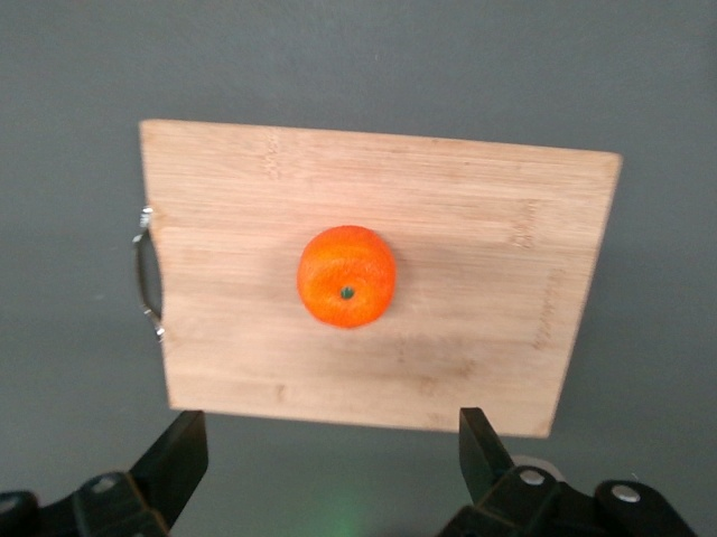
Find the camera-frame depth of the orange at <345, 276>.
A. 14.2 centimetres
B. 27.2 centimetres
B
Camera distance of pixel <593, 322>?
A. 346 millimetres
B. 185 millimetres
A
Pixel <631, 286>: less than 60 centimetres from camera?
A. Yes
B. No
A
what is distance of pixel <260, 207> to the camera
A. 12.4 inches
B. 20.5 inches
A
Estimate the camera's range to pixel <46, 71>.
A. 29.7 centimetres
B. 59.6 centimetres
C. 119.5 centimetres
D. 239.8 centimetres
A
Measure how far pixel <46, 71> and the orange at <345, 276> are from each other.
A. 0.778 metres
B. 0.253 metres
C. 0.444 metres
B
